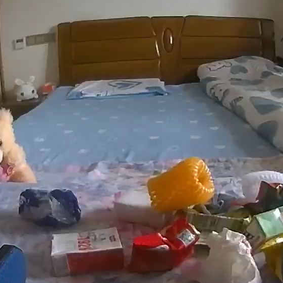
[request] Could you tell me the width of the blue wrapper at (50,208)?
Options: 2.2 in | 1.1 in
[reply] 2.2 in
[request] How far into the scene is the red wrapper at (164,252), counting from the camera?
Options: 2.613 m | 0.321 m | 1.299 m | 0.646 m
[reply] 0.321 m
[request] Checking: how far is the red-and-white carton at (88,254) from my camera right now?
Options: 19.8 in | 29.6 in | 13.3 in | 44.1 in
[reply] 13.3 in
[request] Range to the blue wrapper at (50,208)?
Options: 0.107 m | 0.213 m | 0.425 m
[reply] 0.425 m
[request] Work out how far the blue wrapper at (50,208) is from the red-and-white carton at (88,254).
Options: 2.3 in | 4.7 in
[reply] 4.7 in
